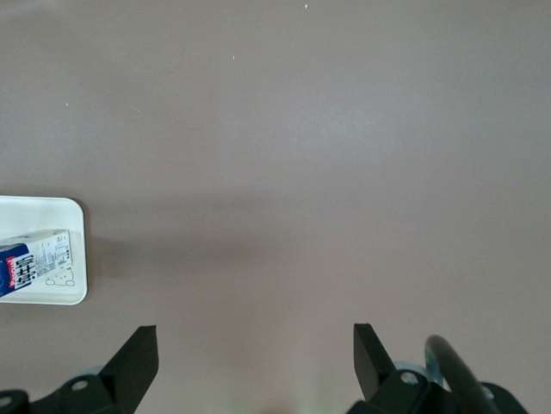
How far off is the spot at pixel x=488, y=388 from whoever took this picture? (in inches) 3.8 in
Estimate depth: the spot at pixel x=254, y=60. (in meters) 0.604 m
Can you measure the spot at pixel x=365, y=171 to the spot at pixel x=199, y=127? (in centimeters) 32.5 cm
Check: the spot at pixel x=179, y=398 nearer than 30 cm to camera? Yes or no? no
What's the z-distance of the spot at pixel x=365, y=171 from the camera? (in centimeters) 63.4 cm
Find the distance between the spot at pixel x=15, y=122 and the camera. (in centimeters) 62.6 cm
